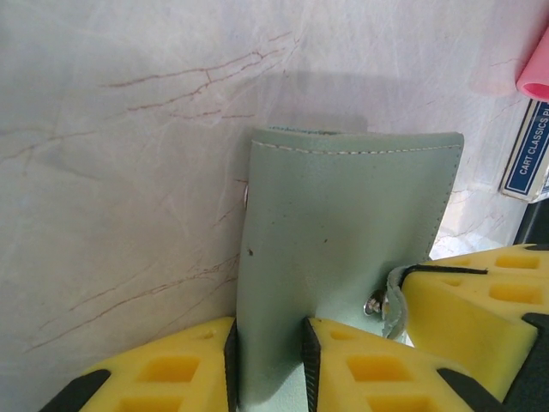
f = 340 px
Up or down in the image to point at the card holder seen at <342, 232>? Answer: Up
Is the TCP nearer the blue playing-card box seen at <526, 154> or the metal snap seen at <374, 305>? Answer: The metal snap
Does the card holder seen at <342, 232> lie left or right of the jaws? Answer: Right
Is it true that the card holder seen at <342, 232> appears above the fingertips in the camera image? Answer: Yes
